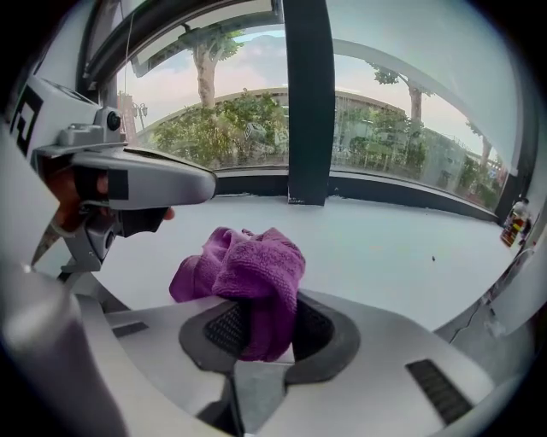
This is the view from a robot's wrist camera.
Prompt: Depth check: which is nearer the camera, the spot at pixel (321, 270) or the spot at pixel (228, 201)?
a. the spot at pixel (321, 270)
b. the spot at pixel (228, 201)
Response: a

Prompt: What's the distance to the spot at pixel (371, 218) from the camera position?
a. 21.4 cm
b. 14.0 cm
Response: a

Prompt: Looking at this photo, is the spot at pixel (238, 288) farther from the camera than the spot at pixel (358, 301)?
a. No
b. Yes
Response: a

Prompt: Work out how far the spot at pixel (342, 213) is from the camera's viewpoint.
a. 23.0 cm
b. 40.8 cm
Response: a

